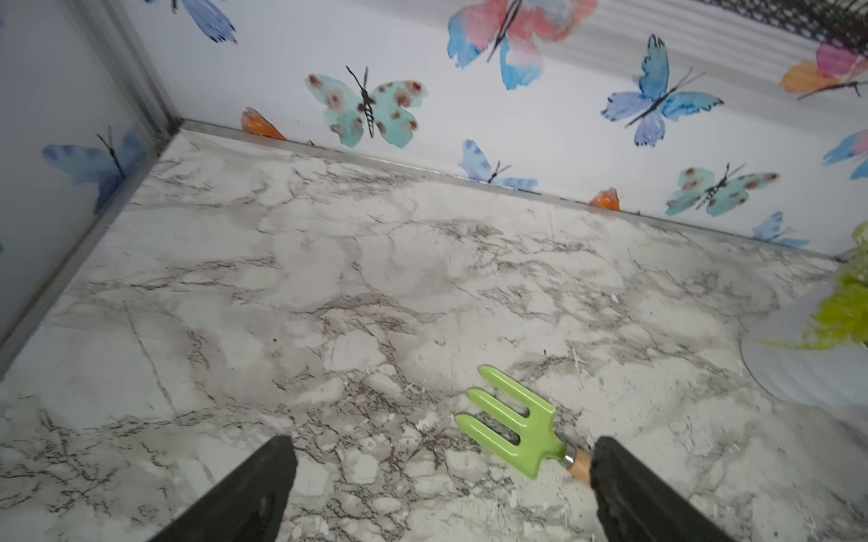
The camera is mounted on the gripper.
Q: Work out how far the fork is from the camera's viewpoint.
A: 29.8 cm
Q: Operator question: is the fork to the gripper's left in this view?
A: nope
